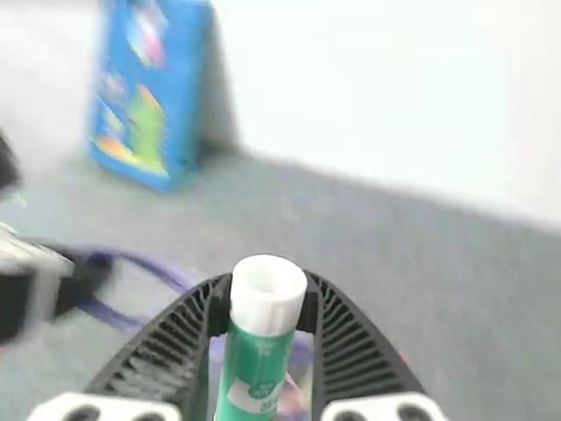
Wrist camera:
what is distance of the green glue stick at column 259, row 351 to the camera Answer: It's about 0.117 m away.
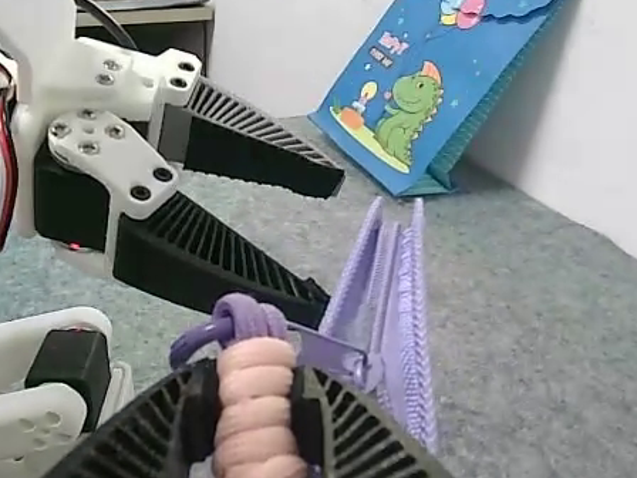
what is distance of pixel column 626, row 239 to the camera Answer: It's about 0.616 m away.
